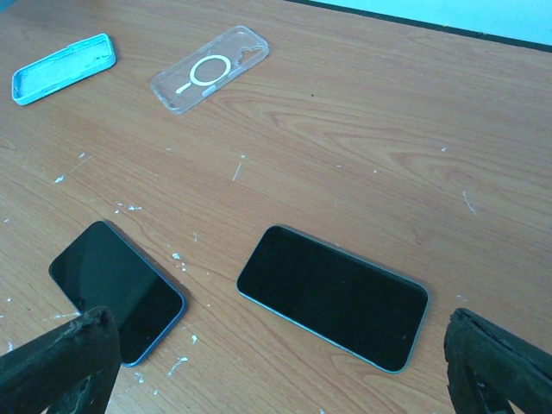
Question: gripper pushed 5.4 centimeters where it points... still short of the phone at <366, 310>? True or false?
Answer: True

Question: how much to nudge the hand left or right for the phone at <366, 310>
A rough figure will do.
Answer: 7 centimeters to the right or so.

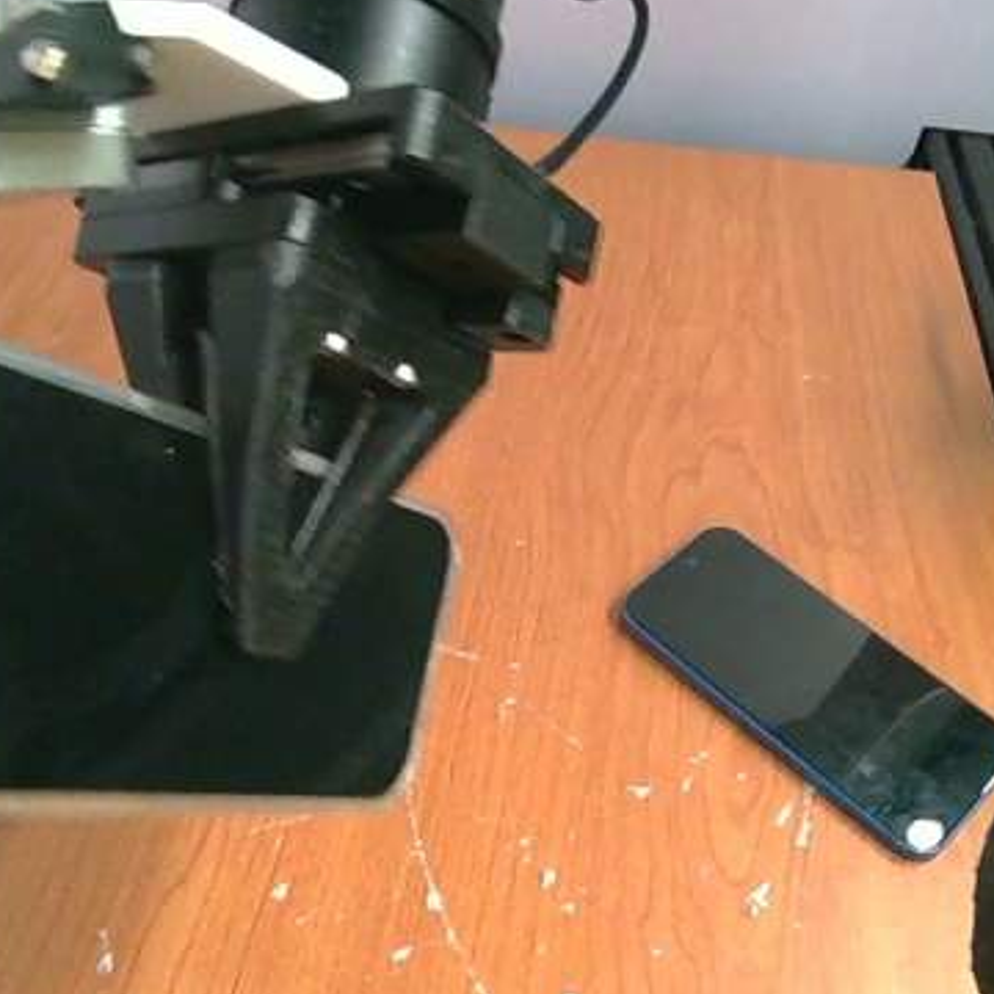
Question: gripper pushed 20 centimeters where it points... still short of the phone at <857, 719>? True or false?
Answer: True

Question: how much to nudge the hand left or right for the phone at <857, 719>
A rough figure will do.
Answer: 15 centimeters to the right or so.

